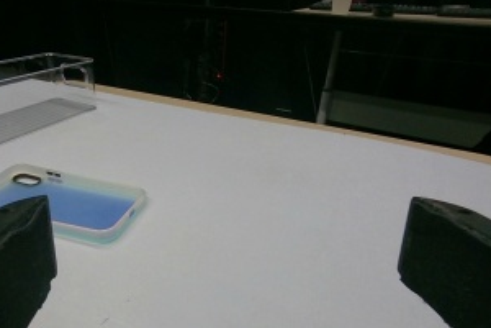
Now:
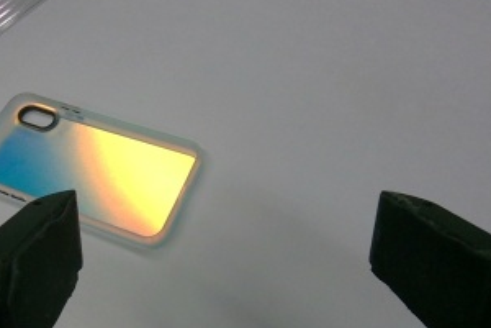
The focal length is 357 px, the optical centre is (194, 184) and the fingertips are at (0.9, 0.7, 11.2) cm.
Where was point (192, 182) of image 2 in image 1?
[137, 208]
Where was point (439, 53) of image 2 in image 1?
[307, 155]
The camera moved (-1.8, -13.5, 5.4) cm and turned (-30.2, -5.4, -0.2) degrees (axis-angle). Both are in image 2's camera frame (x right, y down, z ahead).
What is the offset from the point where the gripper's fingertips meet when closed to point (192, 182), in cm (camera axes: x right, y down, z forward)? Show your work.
Same point in image 1: (137, 208)
Lens distortion: small
With the camera's turn undone = (137, 208) rotated by (30.2, 5.4, 0.2) degrees = (168, 8)
Shift in y = 8 - 182 = -174 px
Pixels from centre = 8 - 184 = -176 px
Depth = (focal length · move down - pixels from centre · move ahead) / shift = (357 · (-13.5) - (-176) · 5.4) / (-174) = (-4819.5 - (-950.4)) / (-174) = -3869.1 / (-174) = 22.2 cm
Right of the camera = (x - centre x) · depth / focal length = (192 - 194) · 22.2 / 357 = -0.1 cm
Down from the camera = (y - centre y) · depth / focal length = (182 - 184) · 22.2 / 357 = -0.1 cm
Offset = (right, down, depth) - fingertips = (-0.1, -0.1, 22.2) - (0.9, 0.7, 11.2) = (-1.0, -0.8, 11.0) cm
Between the fingers? no
